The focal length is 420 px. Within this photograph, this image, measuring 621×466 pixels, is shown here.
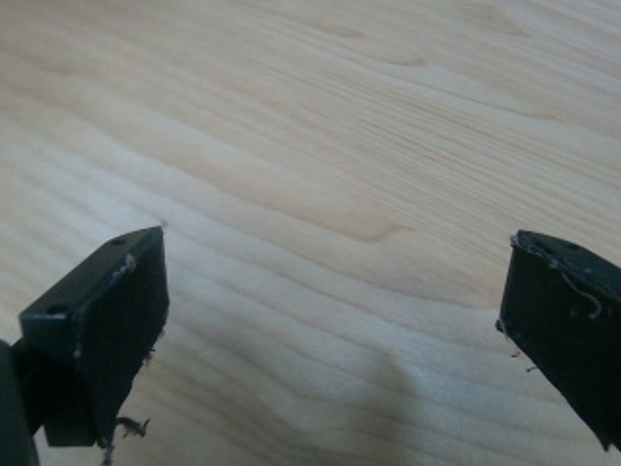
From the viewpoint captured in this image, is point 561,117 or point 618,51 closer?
point 561,117

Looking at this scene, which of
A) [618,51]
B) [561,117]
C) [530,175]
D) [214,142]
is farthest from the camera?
[618,51]

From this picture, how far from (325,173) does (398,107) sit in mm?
53

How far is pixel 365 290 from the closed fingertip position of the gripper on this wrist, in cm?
2.6

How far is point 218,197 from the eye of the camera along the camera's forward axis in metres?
0.137

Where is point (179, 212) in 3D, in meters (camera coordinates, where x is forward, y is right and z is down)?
(0.131, -0.041, -0.006)

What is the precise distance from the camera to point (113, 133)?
142 mm

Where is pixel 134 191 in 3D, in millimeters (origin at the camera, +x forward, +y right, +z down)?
(132, -56, -13)

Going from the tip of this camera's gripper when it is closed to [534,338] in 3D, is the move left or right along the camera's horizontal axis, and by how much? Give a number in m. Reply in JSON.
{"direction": "right", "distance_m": 0.042}

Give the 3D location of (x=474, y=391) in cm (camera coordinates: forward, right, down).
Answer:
(12.2, 4.7, 4.5)

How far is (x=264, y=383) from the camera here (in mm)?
110

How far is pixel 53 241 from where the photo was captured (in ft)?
0.385

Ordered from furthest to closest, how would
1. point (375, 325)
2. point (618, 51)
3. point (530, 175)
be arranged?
point (618, 51) > point (530, 175) > point (375, 325)

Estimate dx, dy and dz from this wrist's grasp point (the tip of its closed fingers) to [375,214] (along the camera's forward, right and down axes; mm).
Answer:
(35, 19, -13)

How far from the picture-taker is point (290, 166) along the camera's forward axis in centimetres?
15.1

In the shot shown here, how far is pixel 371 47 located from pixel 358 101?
0.040 meters

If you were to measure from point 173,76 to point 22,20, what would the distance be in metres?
0.064

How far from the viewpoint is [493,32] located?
0.753 ft

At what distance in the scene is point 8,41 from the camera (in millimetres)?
153

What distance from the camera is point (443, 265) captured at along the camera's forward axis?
14.3 centimetres

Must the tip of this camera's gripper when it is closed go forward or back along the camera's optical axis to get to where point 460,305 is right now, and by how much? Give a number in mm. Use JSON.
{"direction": "forward", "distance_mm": 24}

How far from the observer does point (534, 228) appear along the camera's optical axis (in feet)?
0.528

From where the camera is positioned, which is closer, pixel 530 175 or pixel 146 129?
pixel 146 129

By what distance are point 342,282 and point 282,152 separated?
0.054 metres

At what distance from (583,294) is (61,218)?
0.429ft

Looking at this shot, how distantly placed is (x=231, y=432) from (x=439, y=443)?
5.5 centimetres

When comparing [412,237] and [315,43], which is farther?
[315,43]
